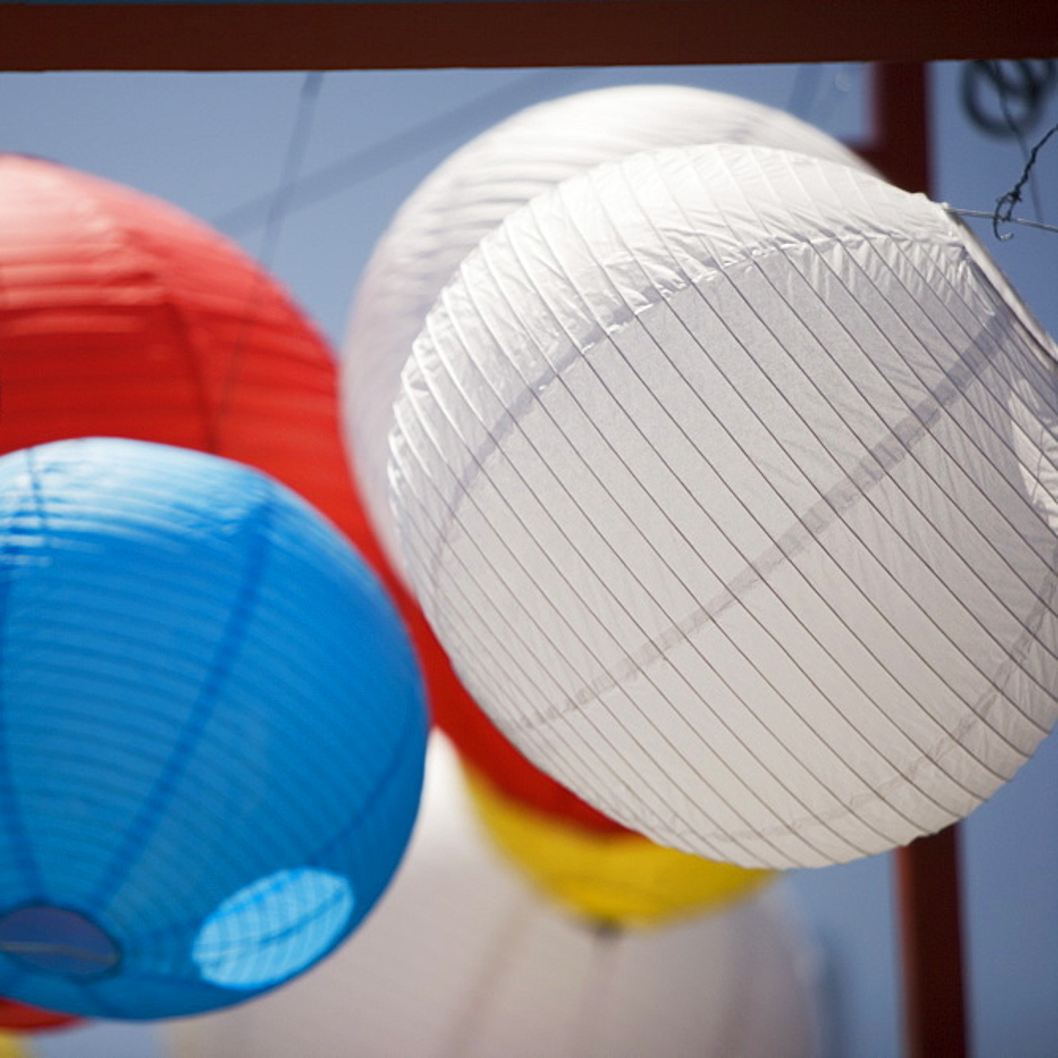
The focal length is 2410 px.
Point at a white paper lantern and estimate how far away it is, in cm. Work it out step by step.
Pixel: (501, 194)
Endpoints: (339, 393), (705, 89)
Size in pixels = sqrt((705 - 339)^2 + (393 - 89)^2) = 476 px
Actual size ≈ 30.4 cm
Depth = focal length * actual size / size in pixels = 2410 * 30.4 / 476 = 153.9 cm
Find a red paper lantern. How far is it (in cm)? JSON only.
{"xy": [171, 365], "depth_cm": 156.7}
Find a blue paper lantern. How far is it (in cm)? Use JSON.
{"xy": [125, 734], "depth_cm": 130.0}
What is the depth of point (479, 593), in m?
1.289
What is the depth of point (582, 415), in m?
1.237
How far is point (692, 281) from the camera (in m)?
1.236
